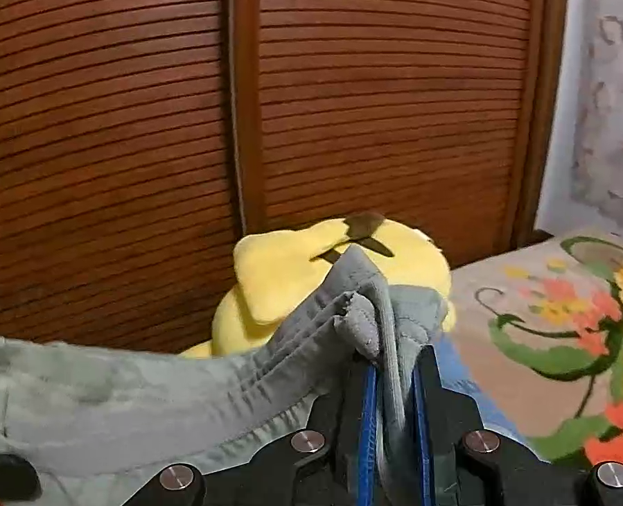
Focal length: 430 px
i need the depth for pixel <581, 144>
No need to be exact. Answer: About 67 inches
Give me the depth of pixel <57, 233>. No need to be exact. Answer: About 25 inches
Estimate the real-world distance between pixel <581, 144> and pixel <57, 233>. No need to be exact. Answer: About 80 inches
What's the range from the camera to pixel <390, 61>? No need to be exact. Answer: About 29 inches
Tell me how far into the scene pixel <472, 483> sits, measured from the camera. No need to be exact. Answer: About 3 inches
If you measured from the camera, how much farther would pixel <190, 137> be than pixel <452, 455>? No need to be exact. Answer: About 24 inches
